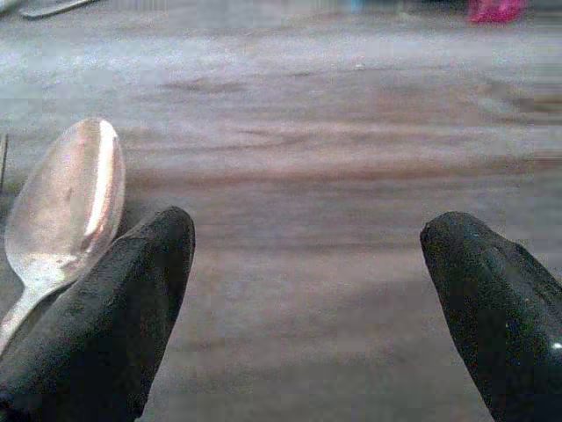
Q: Between the spot at column 10, row 206 and the spot at column 326, row 48, how much farther out is the latter (mm)?
A: About 88mm
Q: Quick one: the spot at column 229, row 330 or the spot at column 543, row 150, which is farther out from the camera?
A: The spot at column 543, row 150
Q: What distance separates the spot at column 384, row 185 from the camera (mm)?
A: About 150mm
Q: Who is nearer to the camera, the spot at column 18, row 22 or the spot at column 451, row 192?
A: The spot at column 451, row 192
Q: Could you tell me how far apart the spot at column 229, row 330 and the spot at column 384, row 185 really are (mm)?
A: About 86mm
